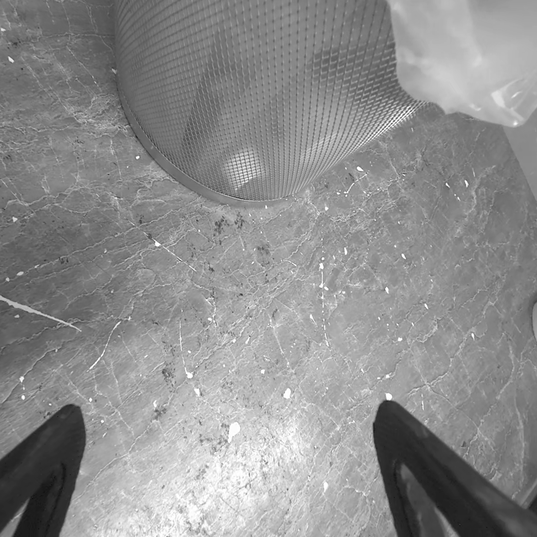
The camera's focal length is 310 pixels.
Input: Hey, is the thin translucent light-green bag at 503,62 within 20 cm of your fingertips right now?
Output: Yes.
